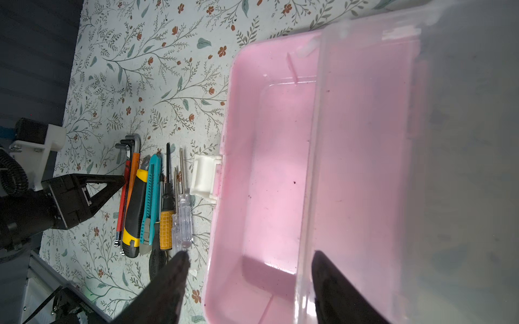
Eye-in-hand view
- What's the distance from my viewpoint to the screwdrivers at (166,224)?
- Close to 28.2 centimeters.
- For alignment with the screwdrivers at (166,224), is a left correction of the hand required? Return a boolean.
- True
